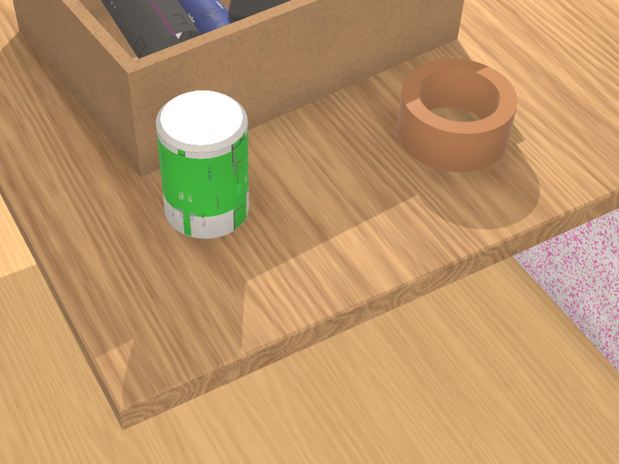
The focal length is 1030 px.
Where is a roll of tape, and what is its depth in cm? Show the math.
Location: (460, 93)
Opposite edges: (399, 105), (511, 124)
Apparent size = sqrt((511 - 399)^2 + (124 - 105)^2) = 114 px
Physical size ≈ 10.4 cm
Depth = focal length * physical size / apparent size = 1030 * 10.4 / 114 = 94.0 cm
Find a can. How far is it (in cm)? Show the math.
Location: (203, 163)
Opposite edges: (200, 90), (206, 238)
Apparent size = sqrt((206 - 200)^2 + (238 - 90)^2) = 148 px
Physical size ≈ 12.6 cm
Depth = focal length * physical size / apparent size = 1030 * 12.6 / 148 = 87.7 cm
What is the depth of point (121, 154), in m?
0.961
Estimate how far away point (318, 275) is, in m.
0.870
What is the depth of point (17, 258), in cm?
169.6
